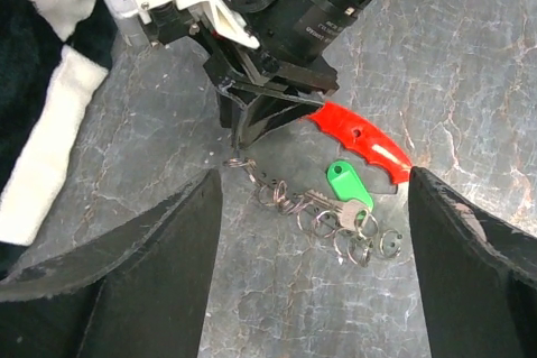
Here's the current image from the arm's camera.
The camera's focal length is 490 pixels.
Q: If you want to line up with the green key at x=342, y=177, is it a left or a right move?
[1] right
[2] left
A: [1] right
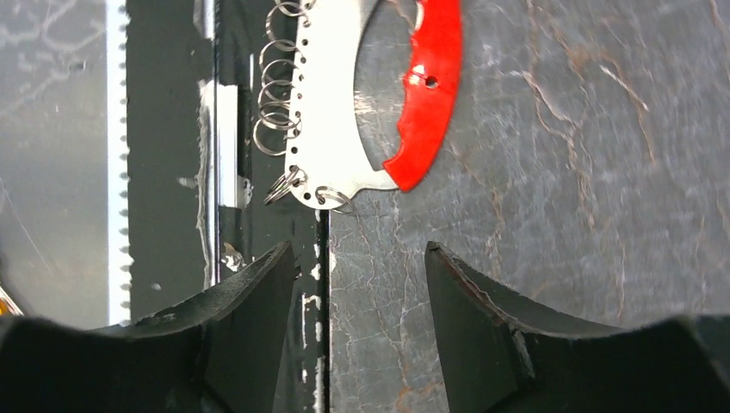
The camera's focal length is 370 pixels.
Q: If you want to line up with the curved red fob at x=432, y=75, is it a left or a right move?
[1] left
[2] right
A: [2] right
